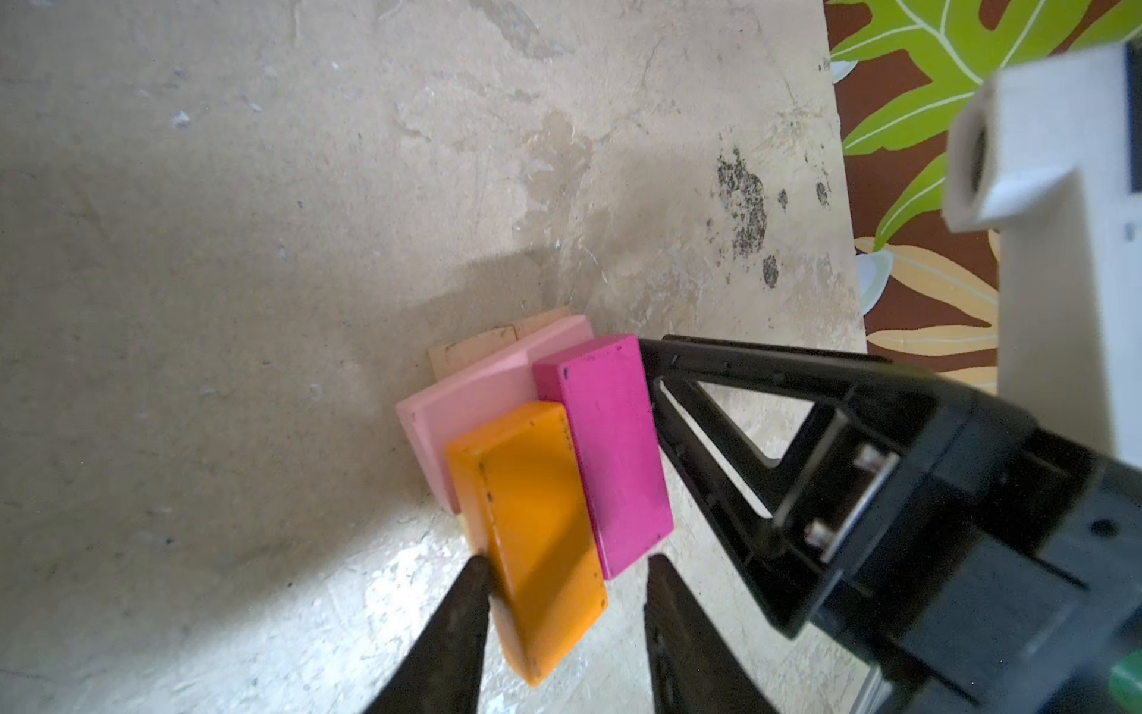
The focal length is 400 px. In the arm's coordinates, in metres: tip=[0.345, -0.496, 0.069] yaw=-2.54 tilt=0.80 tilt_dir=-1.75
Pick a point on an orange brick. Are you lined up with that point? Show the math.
Orange brick: at (531, 531)
Where the gripper would land if lowered straight down: (551, 574)
Offset right in the picture ~ -0.006 m
Offset up in the picture ~ 0.011 m
Picture right, in the arm's axes = (cos(yaw), sin(yaw)) = (cos(-2.54), sin(-2.54)) = (-0.824, -0.566)
Picture up, in the arm's axes = (-sin(yaw), cos(yaw)) = (0.566, -0.824)
Move = offset right * picture right + offset up * picture up = -0.006 * (-0.824, -0.566) + 0.011 * (0.566, -0.824) = (0.011, -0.006) m
New position = tip + move = (0.345, -0.496) + (0.011, -0.006) = (0.356, -0.502) m
Length of the move = sqrt(0.011**2 + (-0.006)**2) = 0.013 m
Lined up (within 0.02 m)? 0.013 < 0.02, so yes
